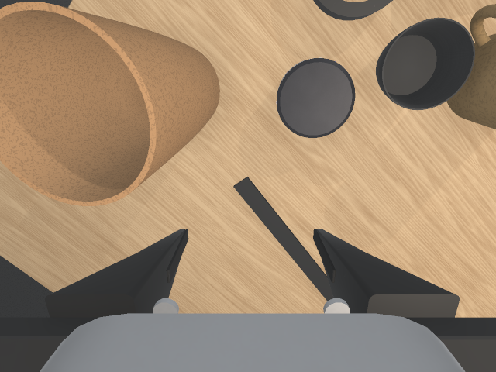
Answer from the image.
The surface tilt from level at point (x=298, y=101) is 0°.
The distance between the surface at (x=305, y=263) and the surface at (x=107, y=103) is 13.4 inches.
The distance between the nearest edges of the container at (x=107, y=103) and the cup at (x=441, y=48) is 6.6 inches.
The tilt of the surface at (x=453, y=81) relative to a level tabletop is 83°.
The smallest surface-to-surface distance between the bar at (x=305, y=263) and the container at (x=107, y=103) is 3.6 inches.
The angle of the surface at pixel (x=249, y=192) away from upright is 90°.
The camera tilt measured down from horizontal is 65°.
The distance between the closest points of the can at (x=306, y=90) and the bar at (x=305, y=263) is 3.5 inches.
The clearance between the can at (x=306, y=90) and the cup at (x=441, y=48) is 0.9 inches.
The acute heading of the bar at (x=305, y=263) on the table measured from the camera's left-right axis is 52°.
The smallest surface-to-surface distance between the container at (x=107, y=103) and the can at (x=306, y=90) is 2.7 inches.
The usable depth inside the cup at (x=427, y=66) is 1.9 inches.
